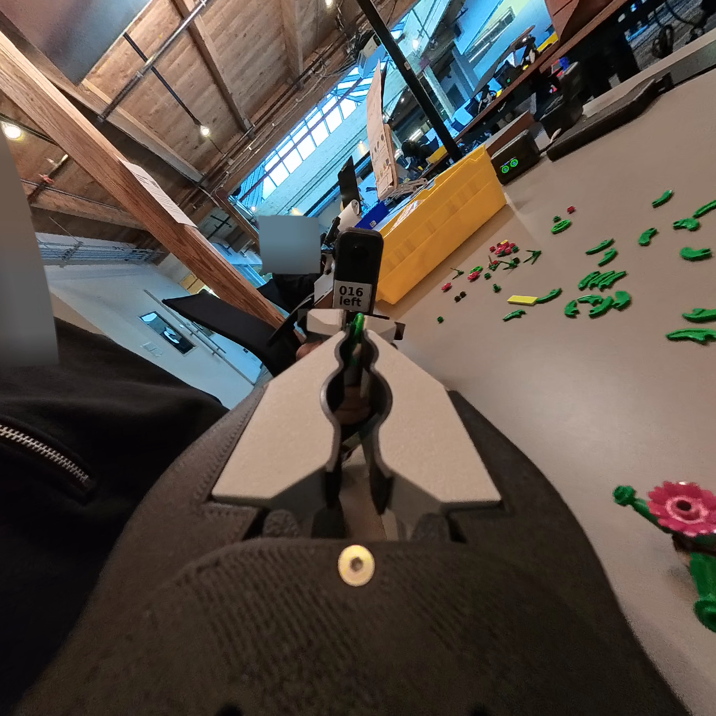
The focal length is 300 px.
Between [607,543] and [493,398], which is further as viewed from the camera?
[493,398]

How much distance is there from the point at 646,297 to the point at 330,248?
4.725 feet

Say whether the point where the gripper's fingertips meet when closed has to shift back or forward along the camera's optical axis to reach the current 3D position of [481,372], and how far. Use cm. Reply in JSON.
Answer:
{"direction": "forward", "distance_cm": 9.0}

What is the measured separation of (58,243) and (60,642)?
16.709 feet

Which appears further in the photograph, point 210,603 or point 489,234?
point 489,234

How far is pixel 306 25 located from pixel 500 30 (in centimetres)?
314.0

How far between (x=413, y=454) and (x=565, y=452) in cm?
12.2

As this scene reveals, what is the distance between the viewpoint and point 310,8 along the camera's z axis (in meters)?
4.13

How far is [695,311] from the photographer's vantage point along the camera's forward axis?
15.5cm

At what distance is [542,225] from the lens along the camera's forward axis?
0.37 meters

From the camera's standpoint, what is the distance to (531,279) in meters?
0.29

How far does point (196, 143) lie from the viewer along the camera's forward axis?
4712 mm

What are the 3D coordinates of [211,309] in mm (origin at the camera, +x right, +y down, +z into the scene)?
(-630, -209, 1290)

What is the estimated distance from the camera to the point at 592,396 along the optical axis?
0.16 metres

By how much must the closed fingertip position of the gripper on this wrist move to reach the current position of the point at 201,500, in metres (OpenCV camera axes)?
(-0.033, 0.045, -0.089)

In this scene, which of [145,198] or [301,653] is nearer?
[301,653]

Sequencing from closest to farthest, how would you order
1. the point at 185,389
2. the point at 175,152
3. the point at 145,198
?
the point at 185,389, the point at 145,198, the point at 175,152

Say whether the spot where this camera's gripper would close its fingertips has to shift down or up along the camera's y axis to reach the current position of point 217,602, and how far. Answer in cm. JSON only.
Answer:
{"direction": "down", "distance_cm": 5.2}

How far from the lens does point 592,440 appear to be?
147mm

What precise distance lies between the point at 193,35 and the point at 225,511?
5141 millimetres

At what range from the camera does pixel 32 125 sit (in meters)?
2.77

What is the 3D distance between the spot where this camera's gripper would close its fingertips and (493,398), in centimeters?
12.1

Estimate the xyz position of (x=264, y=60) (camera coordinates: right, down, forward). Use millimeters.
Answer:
(-1358, -4302, 4350)

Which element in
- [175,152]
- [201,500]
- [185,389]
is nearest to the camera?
[201,500]

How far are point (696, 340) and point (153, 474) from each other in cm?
34.5

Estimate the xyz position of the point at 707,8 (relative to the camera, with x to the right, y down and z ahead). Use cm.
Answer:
(160.0, -159.7, 137.3)

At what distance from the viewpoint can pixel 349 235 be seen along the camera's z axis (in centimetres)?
28.2
